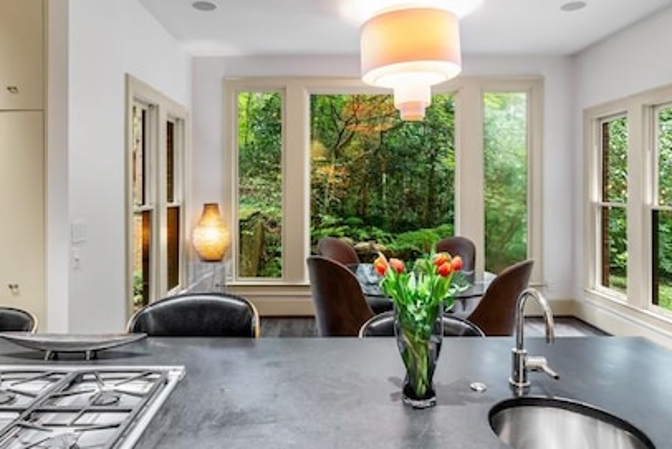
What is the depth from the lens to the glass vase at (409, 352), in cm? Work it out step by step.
Opposite edges: (435, 309), (432, 406)
Real size parallel to the image plane ~ 24.6 cm
Size in the image = sqrt((435 - 432)**2 + (406 - 309)**2) = 97 px
Focal length ~ 510 px
Distance = focal length * real size / size in the image = 510 * 24.6 / 97 = 129.3 cm
